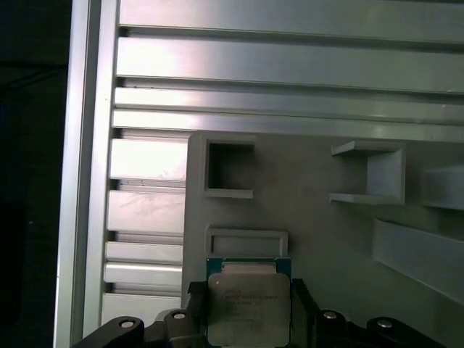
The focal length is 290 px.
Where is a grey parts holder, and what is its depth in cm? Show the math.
Position in the image: (386, 157)
Opposite edges: (367, 204), (369, 141)
Size in pixels = sqrt((369 - 367)**2 + (204 - 141)**2) = 63 px
Actual size ~ 3.9 cm
Distance from the camera = focal length * actual size / size in pixels = 290 * 3.9 / 63 = 18.0 cm
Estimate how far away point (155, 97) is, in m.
0.224
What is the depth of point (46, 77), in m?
1.039
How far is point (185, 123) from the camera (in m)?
0.223
